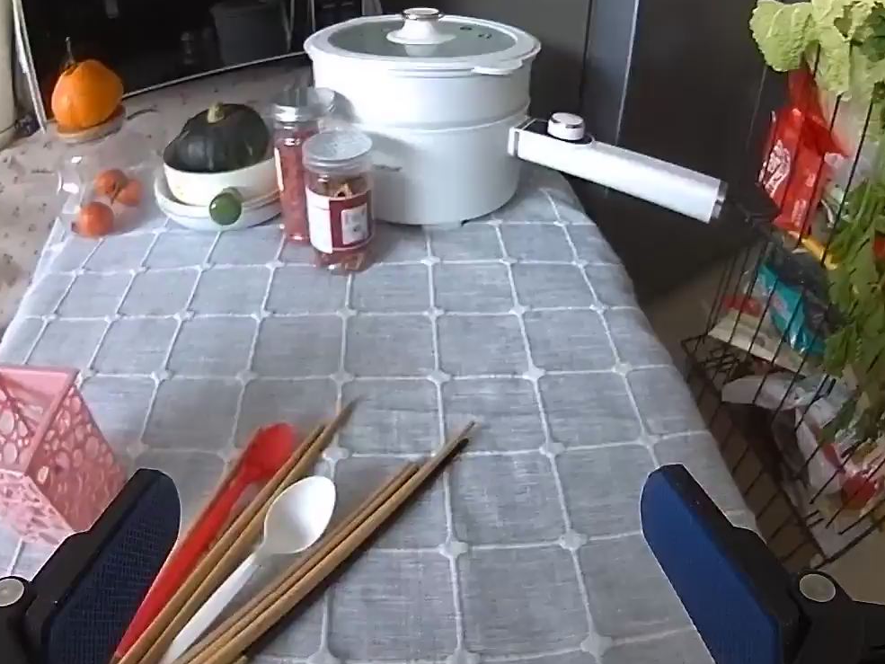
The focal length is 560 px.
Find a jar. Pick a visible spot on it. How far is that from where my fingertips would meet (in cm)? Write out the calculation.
Where the fingertips would meet: pixel (418, 466), depth ≈ 12.9 cm
Jar: pixel (337, 157), depth ≈ 43.0 cm
Ahead = object depth - fingertip depth = 43.0 - 12.9 = 30.1 cm
Right of the fingertips ≈ -6.3 cm
Down from the fingertips ≈ -16.2 cm
Total distance = √(ahead² + right² + down²) = √(30.1² + (-6.3)² + (-16.2)²) = 34.8 cm
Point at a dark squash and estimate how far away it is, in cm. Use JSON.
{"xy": [227, 137], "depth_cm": 52.0}
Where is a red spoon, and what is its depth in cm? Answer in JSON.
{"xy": [272, 445], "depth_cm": 34.9}
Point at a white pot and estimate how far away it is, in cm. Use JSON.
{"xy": [437, 88], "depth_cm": 44.4}
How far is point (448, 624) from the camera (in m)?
0.264
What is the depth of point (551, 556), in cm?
29.5
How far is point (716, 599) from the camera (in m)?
0.071
